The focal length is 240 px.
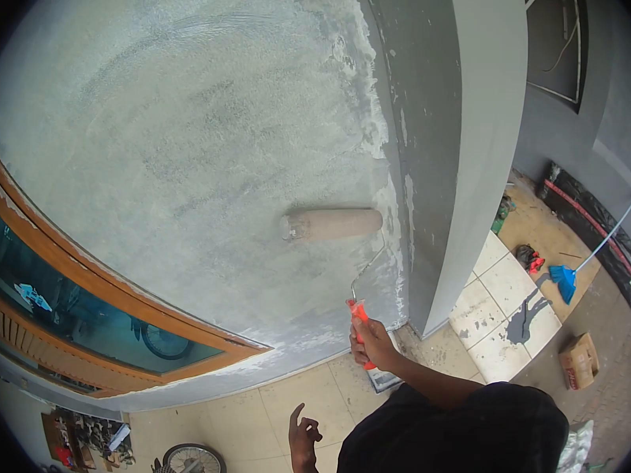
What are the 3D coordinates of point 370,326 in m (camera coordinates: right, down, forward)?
(0.108, 0.179, 0.451)

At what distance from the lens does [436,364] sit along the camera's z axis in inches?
48.67

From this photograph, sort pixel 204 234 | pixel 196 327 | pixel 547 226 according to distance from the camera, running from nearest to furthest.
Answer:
pixel 204 234 < pixel 196 327 < pixel 547 226

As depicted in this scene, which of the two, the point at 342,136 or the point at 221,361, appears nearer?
the point at 342,136

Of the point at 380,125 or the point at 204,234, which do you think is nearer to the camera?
the point at 380,125

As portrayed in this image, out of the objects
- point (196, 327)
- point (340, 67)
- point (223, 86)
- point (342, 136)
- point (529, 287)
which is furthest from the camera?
point (529, 287)

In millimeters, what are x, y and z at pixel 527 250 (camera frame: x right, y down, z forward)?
(1624, 114, 1325)

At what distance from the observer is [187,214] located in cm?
39.3

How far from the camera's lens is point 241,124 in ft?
1.051

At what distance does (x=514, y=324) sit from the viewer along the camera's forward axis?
116.9 centimetres

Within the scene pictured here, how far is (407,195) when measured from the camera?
532 mm

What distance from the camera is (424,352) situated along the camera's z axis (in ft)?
4.265

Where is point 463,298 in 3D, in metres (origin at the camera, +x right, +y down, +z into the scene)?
(1.029, 0.437, 1.426)

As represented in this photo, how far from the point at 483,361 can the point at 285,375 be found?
133.5 cm

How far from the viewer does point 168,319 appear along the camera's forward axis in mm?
596

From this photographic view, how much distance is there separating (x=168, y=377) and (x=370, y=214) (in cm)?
125.8

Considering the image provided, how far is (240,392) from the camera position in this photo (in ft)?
4.753

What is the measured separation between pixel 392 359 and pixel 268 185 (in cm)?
40.7

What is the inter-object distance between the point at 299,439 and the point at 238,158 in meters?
0.583

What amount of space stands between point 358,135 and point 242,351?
0.927 metres

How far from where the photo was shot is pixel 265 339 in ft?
2.936

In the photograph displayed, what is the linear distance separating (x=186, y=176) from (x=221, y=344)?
2.243ft
